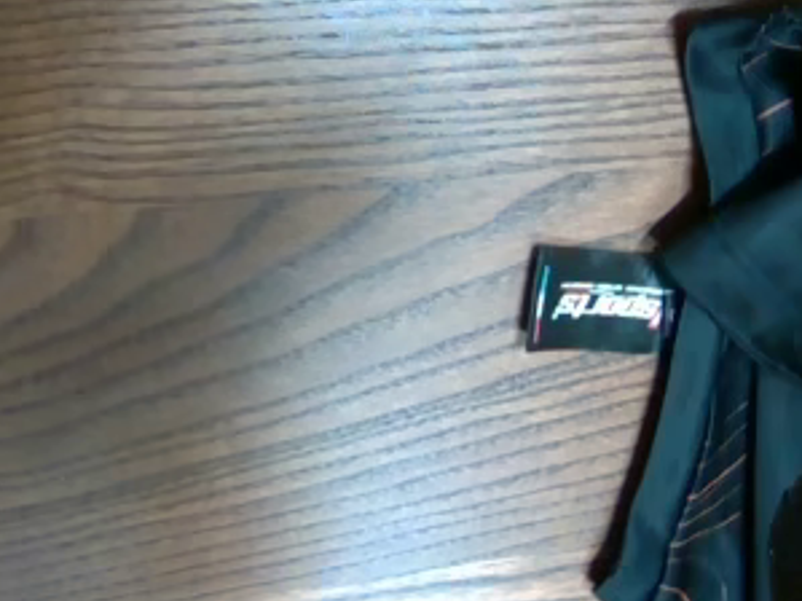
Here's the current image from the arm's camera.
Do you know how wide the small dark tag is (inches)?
1.1 inches
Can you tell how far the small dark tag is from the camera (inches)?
9.7 inches
